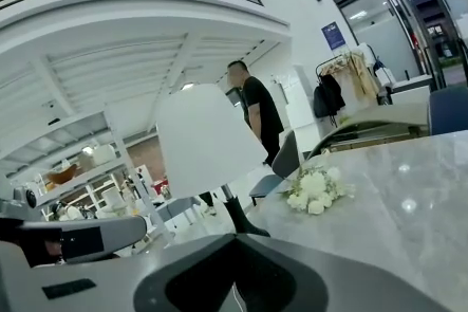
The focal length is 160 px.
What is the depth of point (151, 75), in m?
2.61
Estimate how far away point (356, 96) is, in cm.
222.2
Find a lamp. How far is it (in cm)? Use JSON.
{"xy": [206, 145], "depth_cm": 24.7}
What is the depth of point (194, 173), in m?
0.25
